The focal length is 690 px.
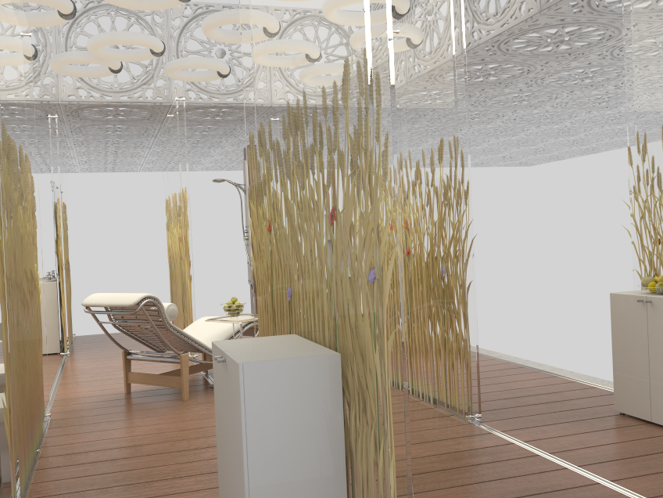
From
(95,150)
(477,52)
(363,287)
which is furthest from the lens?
(95,150)

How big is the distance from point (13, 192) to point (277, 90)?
4.40 ft

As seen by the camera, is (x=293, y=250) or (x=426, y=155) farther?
(x=426, y=155)

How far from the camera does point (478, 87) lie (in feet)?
26.3

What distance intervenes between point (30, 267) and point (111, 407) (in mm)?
1490

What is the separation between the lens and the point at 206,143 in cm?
1136

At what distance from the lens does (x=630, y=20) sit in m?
4.46

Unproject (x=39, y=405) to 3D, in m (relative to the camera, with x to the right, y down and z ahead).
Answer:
(-1.68, 0.90, 3.94)

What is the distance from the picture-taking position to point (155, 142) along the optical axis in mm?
10879

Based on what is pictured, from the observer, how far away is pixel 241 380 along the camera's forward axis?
229 centimetres

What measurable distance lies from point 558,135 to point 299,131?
34.7 feet

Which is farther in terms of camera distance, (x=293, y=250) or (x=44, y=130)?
(x=44, y=130)

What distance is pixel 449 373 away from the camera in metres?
4.32

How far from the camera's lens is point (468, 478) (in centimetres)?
320

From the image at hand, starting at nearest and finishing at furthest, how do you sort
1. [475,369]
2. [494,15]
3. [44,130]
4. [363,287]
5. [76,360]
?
[363,287] < [475,369] < [494,15] < [76,360] < [44,130]

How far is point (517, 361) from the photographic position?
6.94 m

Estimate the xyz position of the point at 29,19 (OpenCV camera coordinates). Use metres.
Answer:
(-2.48, -1.88, 5.62)

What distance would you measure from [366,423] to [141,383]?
11.4ft

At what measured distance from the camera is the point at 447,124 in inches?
165

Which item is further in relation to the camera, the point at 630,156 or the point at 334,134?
the point at 630,156

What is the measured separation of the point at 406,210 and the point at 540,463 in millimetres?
2004

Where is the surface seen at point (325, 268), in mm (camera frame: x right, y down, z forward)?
(-22, 70, 2540)

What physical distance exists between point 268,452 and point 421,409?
2.35 metres
